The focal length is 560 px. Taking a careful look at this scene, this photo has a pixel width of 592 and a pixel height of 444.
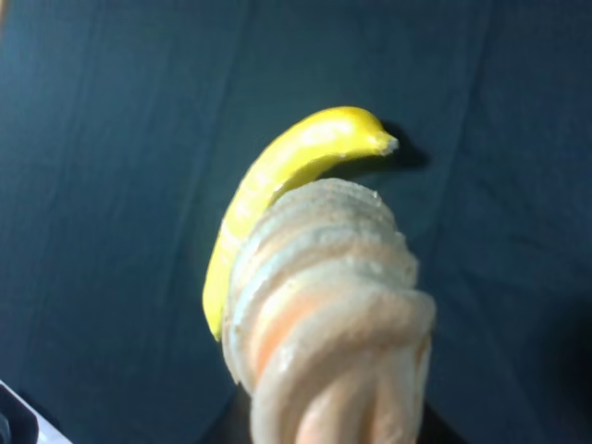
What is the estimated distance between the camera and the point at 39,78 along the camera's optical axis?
0.571 metres

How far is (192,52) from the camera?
1.454 ft

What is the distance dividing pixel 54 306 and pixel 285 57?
0.309 m

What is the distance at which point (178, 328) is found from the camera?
418 mm

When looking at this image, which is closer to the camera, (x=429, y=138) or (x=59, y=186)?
(x=429, y=138)

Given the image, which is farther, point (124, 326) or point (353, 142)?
point (124, 326)

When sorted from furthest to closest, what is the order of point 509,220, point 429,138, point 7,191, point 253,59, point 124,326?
point 7,191, point 124,326, point 253,59, point 429,138, point 509,220

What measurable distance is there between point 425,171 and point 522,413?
0.440 ft

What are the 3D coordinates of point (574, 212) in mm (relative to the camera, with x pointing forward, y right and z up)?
(272, 132, 5)

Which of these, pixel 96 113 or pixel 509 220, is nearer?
pixel 509 220

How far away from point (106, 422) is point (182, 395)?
9.1cm

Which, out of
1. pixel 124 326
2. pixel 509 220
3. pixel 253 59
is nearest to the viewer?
pixel 509 220

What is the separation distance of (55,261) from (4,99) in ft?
0.697

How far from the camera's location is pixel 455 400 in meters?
0.296

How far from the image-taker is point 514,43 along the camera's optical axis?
0.299 metres

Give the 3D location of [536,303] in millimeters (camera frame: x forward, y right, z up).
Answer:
(278, 116, -40)

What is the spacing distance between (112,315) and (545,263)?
1.100ft

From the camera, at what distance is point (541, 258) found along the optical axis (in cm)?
27.8

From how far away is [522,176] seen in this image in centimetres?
28.8

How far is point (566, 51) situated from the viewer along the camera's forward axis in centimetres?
28.3

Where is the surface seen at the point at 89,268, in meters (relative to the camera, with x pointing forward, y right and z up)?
(0.487, -0.179, -0.040)

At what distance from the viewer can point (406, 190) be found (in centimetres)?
32.4

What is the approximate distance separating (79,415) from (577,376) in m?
0.390
